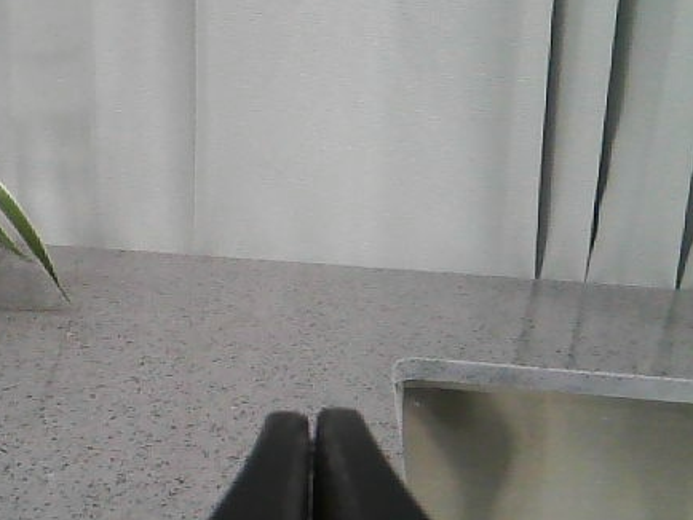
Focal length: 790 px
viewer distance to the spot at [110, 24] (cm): 60.1
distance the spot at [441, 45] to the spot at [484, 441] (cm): 30.0
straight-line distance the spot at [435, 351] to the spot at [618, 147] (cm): 24.6
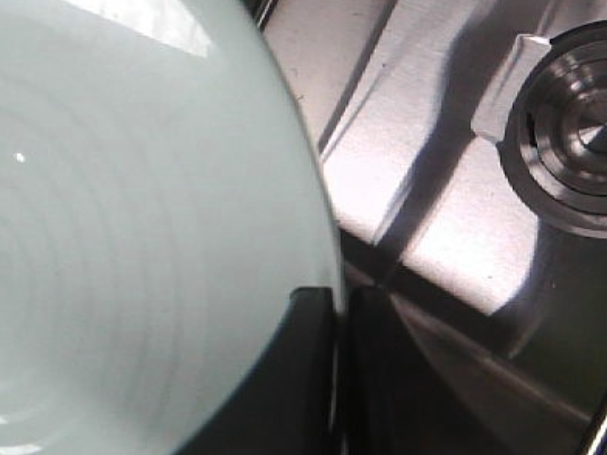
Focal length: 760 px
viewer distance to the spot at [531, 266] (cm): 46.2
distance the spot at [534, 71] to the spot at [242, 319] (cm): 39.2
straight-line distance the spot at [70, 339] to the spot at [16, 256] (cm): 2.1
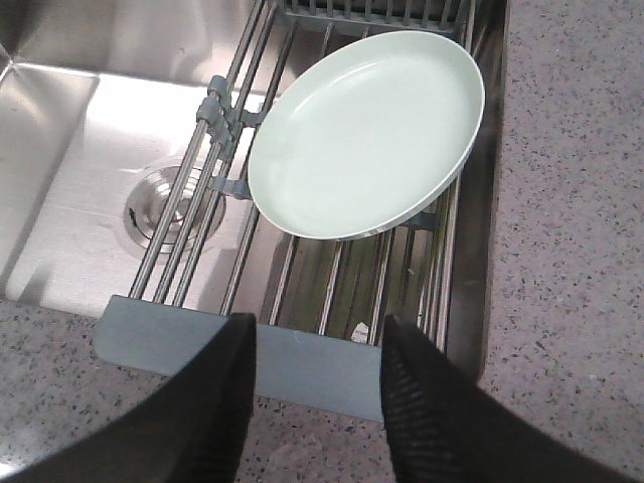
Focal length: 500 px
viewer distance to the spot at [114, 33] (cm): 55.1
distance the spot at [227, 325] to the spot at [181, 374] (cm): 2.1
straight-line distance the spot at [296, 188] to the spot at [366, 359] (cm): 16.1
